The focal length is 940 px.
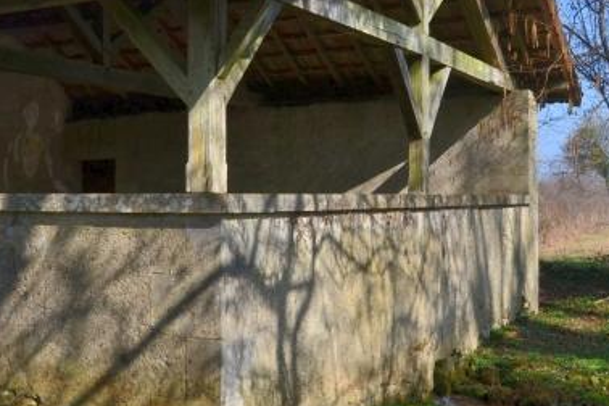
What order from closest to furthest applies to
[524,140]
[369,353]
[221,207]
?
[221,207], [369,353], [524,140]

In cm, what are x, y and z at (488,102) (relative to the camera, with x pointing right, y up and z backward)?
(199, 109, -1023)

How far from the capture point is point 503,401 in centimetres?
703

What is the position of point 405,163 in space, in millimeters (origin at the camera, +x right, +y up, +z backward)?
(1092, 432, -10300)

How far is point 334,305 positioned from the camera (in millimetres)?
5609

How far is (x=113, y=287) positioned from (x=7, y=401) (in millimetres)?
988

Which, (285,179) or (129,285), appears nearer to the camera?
(129,285)

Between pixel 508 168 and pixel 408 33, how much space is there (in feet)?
11.6

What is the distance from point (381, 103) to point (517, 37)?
1.64 metres

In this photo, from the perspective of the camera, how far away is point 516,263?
10.0 meters

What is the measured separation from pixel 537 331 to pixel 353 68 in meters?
3.42

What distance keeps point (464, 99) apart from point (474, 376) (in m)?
3.85

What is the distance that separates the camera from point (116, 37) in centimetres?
985

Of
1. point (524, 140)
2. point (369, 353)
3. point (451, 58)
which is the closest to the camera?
point (369, 353)

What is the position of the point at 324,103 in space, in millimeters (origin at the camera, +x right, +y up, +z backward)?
(231, 1142, -10832)

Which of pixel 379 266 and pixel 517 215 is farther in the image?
pixel 517 215

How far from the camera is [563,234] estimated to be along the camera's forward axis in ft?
94.0

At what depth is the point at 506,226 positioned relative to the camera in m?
9.57

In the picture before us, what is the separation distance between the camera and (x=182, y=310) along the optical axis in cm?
463

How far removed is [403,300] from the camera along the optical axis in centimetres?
655

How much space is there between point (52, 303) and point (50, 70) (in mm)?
3153

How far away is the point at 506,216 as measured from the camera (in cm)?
959
